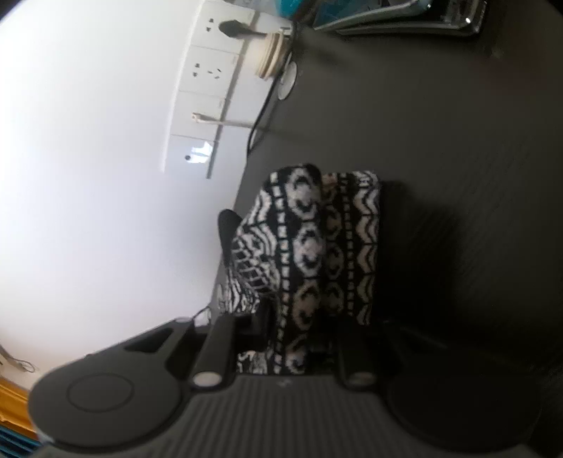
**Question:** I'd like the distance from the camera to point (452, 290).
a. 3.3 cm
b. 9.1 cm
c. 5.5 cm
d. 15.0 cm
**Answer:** b. 9.1 cm

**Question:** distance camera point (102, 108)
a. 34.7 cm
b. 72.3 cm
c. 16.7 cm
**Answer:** a. 34.7 cm

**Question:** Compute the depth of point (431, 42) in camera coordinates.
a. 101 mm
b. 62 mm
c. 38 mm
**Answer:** a. 101 mm

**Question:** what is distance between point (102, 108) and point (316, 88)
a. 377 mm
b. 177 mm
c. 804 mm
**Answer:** a. 377 mm

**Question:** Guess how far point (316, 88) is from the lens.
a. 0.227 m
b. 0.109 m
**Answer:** a. 0.227 m

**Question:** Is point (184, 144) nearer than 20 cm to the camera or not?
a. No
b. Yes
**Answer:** a. No

